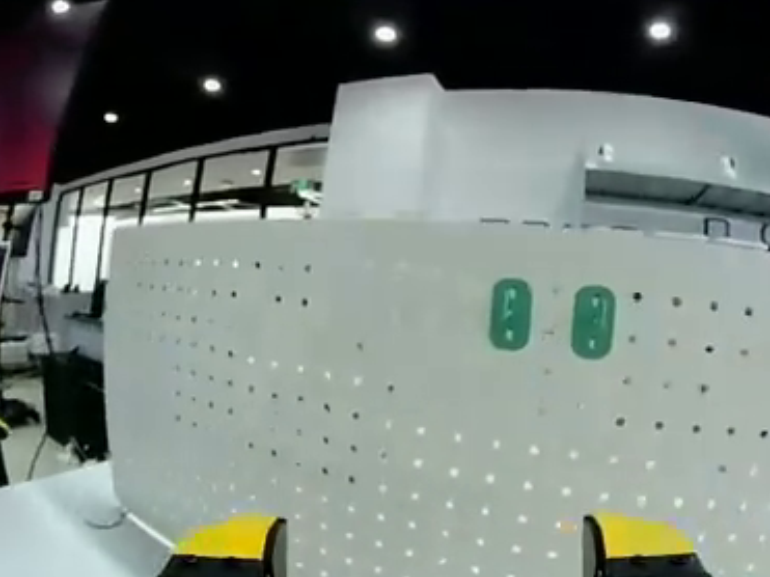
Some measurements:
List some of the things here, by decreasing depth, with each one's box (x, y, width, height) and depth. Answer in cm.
1. green plastic hook: [490, 278, 43, 73]; 27.2 cm
2. green plastic hook: [571, 286, 45, 73]; 25.6 cm

